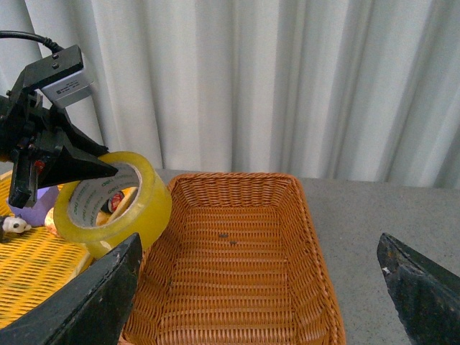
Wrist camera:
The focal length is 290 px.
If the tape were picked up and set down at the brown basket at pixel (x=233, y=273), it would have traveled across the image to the right.
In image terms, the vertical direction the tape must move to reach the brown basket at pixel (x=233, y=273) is down.
